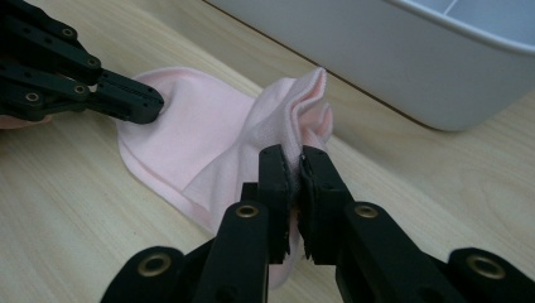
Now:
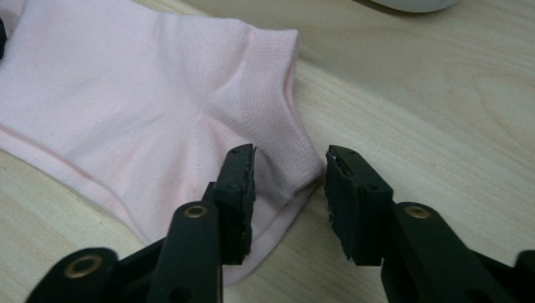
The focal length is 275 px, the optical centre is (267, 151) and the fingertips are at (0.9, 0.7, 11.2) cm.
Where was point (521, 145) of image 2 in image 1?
[514, 236]
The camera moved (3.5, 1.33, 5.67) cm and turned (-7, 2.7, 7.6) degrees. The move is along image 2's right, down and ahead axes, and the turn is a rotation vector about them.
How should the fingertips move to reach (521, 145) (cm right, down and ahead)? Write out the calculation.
Match in image 1: (514, 236)
Lens distortion: small
Without the rotation = (514, 236) rotated by (7, -2.7, -7.6) degrees = (493, 168)
Parallax in x = 493 - 521 = -28 px
Pixels from centre = 493 - 267 = 226 px
Depth = (focal length * move right - pixels from centre * move ahead) / parallax = (275 * 3.5 - 226 * 5.67) / (-28) = (962.5 - 1281.42) / (-28) = -318.92 / (-28) = 11.4 cm
Right of the camera ~ 10.7 cm
Down from the camera ~ -0.2 cm
Offset = (right, down, depth) - fingertips = (10.7, -0.2, 11.4) - (0.9, 0.7, 11.2) = (9.8, -0.9, 0.2) cm
Between the fingers? no
